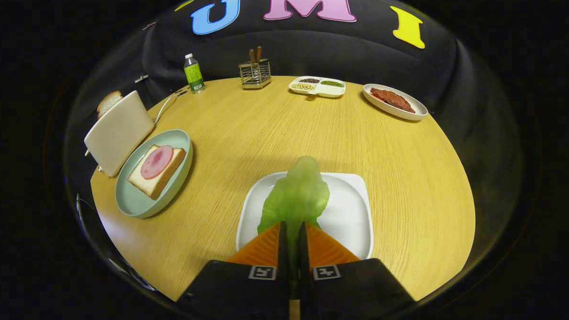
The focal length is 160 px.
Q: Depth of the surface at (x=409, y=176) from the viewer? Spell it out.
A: twenty centimetres
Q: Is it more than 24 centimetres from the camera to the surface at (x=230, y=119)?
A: yes
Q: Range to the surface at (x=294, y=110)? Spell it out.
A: thirty-five centimetres
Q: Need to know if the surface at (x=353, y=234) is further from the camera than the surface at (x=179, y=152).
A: no
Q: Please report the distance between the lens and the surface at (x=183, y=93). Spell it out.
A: sixty centimetres
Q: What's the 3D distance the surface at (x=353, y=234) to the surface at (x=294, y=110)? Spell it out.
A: thirty-one centimetres
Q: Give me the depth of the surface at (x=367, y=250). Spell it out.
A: thirteen centimetres
